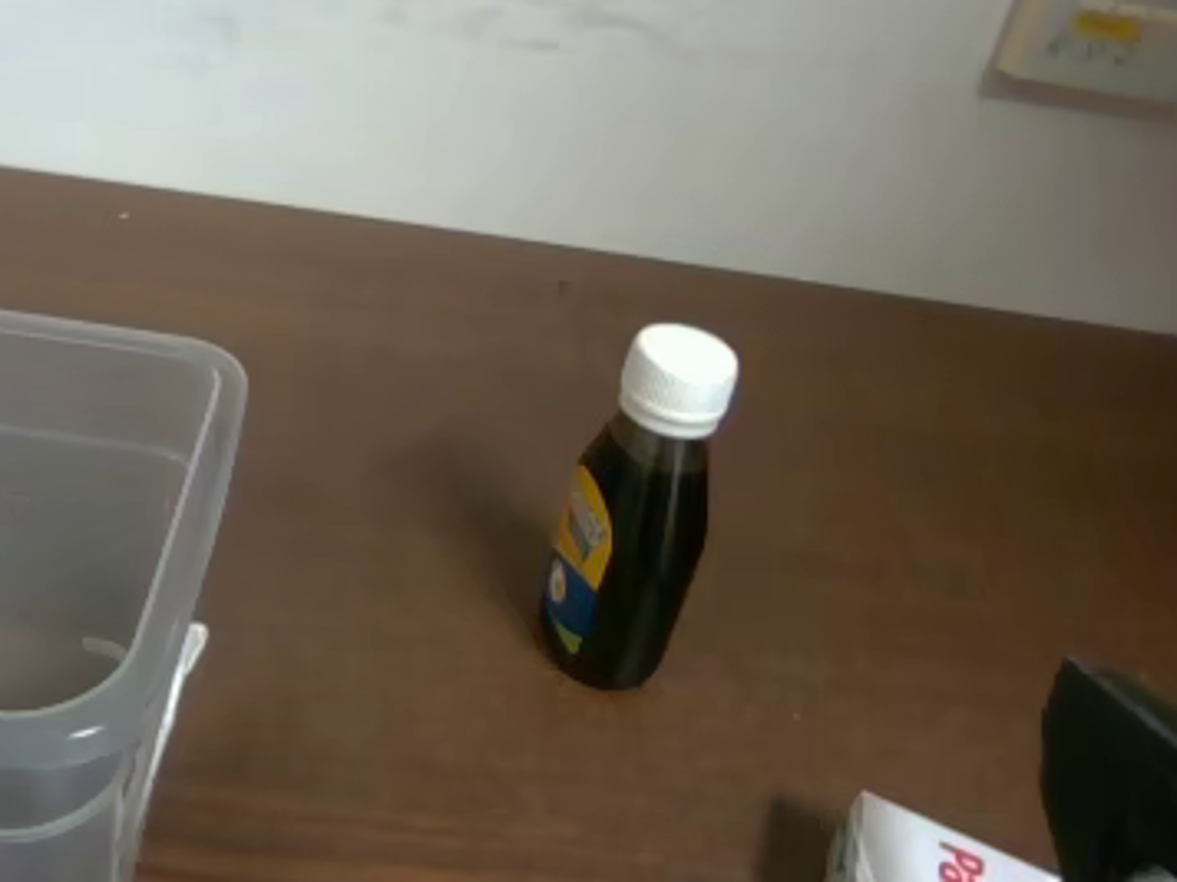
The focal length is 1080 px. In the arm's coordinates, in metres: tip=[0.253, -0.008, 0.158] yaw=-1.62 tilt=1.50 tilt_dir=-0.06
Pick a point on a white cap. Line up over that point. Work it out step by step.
White cap: at (686, 365)
Where the gripper would land: below the image
Offset right in the image ≈ 0.075 m
Offset up in the image ≈ 0.189 m
Image right, in the arm's axes = (cos(yaw), sin(yaw)) = (cos(-1.62), sin(-1.62)) = (-0.049, -0.999)
Image up, in the arm's axes = (-sin(yaw), cos(yaw)) = (0.999, -0.049)
Move = offset right × image right + offset up × image up = 0.075 × (-0.049, -0.999) + 0.189 × (0.999, -0.049) = (0.185, -0.084) m
New position = tip + move = (0.253, -0.008) + (0.185, -0.084) = (0.438, -0.092) m
Length of the move = √(0.185² + (-0.084)²) = 0.203 m
Lined up before moving (within 0.02 m)? 0.203 ≥ 0.02, so no
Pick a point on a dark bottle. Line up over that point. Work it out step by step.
Dark bottle: at (639, 483)
Where the gripper would land: below the image
Offset right in the image ≈ 0.070 m
Offset up in the image ≈ 0.182 m
Image right, in the arm's axes = (cos(yaw), sin(yaw)) = (cos(-1.62), sin(-1.62)) = (-0.049, -0.999)
Image up, in the arm's axes = (-sin(yaw), cos(yaw)) = (0.999, -0.049)
Move = offset right × image right + offset up × image up = 0.070 × (-0.049, -0.999) + 0.182 × (0.999, -0.049) = (0.178, -0.079) m
New position = tip + move = (0.253, -0.008) + (0.178, -0.079) = (0.431, -0.087) m
Length of the move = √(0.178² + (-0.079)²) = 0.195 m
Lined up before moving (within 0.02 m)? 0.195 ≥ 0.02, so no
